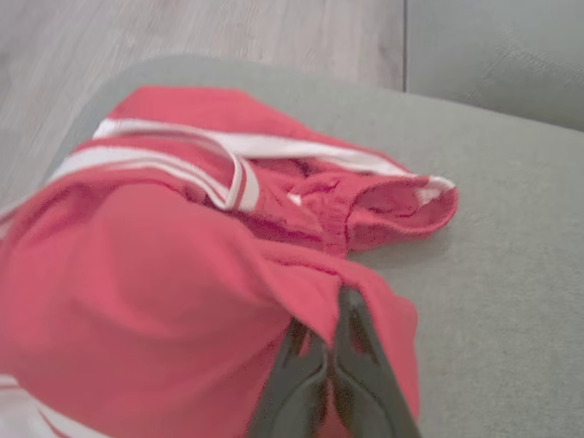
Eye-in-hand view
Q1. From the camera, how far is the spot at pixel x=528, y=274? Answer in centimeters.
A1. 29.6 cm

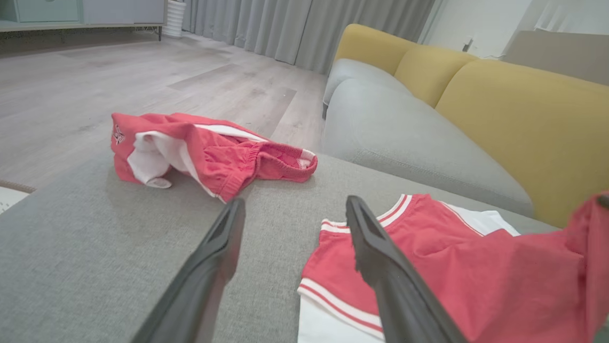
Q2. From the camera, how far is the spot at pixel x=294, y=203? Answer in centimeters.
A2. 31.3 cm

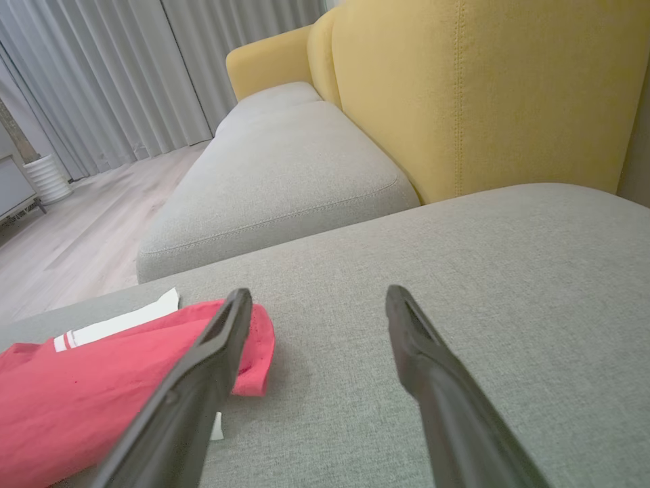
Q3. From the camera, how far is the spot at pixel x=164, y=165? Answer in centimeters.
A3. 303.3 cm

